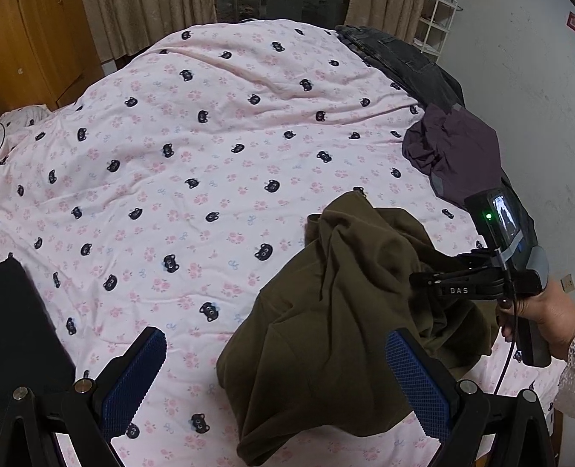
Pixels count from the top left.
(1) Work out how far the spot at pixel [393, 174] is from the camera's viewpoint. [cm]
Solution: 57.3
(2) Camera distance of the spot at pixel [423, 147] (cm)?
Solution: 59.8
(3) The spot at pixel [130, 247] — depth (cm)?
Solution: 43.5
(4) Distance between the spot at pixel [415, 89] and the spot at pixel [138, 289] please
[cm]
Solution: 86.2
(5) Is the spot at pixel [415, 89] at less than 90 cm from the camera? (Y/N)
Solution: Y
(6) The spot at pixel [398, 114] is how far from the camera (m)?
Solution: 0.650
